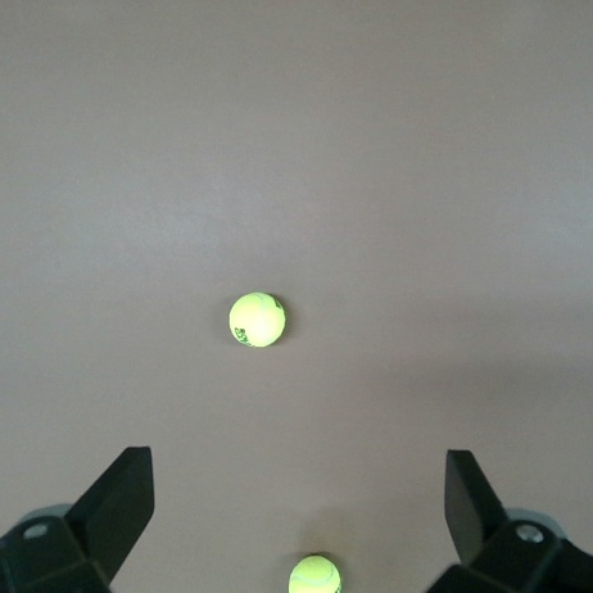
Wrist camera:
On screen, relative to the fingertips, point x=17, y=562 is lower.
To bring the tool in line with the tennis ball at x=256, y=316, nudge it left.
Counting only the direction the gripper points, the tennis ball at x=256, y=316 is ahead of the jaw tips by 0.429 m.
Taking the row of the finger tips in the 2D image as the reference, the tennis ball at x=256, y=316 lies above it.
